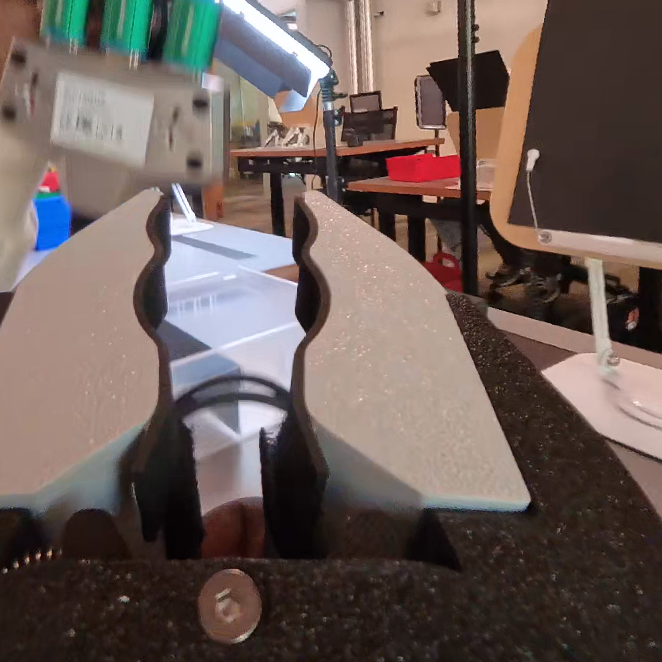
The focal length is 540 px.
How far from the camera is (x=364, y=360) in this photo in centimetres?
8.5

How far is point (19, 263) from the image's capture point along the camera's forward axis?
33.4 cm

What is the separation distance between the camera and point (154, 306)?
0.101 meters

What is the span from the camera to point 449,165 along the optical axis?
2.449m

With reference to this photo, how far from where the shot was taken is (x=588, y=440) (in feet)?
0.266

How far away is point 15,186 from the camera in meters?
0.293

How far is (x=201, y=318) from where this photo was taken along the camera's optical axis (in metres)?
0.681

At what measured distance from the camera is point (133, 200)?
0.362ft

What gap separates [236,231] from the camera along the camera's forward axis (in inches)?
51.14

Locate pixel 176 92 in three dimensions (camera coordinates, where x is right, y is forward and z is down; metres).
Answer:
(-0.060, 0.187, -0.091)

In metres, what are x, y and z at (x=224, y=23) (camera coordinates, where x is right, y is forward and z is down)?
(-0.193, 0.874, -0.557)
